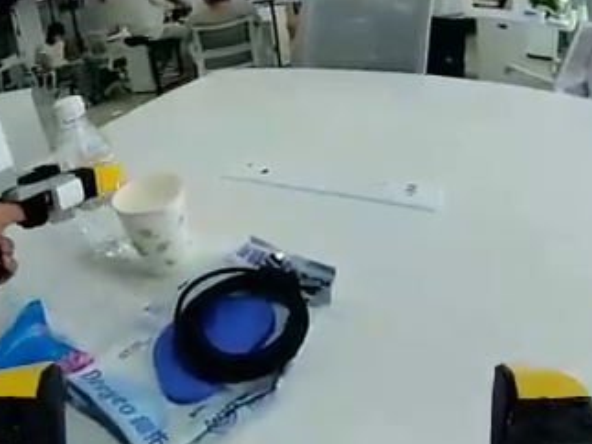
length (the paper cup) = 0.095 m
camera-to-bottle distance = 0.342 m
